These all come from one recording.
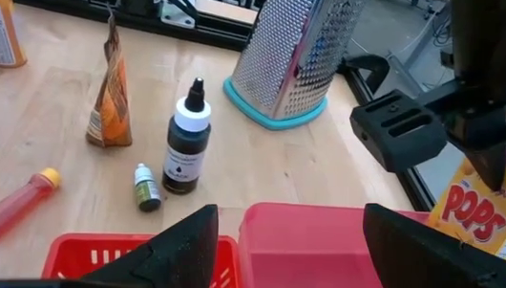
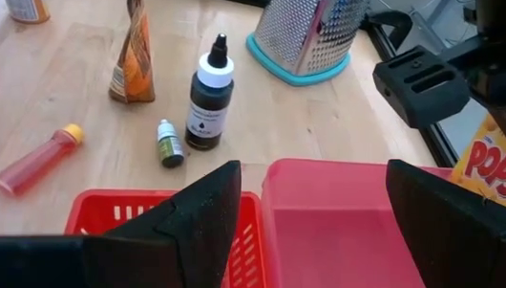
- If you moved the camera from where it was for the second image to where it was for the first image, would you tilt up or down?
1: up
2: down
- 1
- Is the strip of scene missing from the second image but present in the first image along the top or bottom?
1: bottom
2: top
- 2
